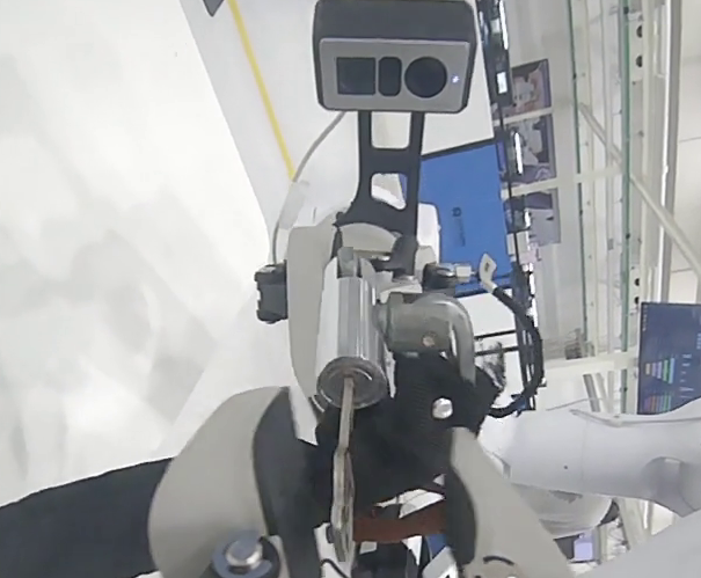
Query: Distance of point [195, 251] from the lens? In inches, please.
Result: 22.6 inches
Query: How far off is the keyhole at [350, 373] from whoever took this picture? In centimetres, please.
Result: 14.7 centimetres
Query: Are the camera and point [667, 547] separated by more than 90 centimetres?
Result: nope
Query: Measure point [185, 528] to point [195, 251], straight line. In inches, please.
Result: 19.8 inches
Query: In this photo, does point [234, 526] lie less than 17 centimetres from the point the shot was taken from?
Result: yep
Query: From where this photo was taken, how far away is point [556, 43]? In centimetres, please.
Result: 504.0 centimetres
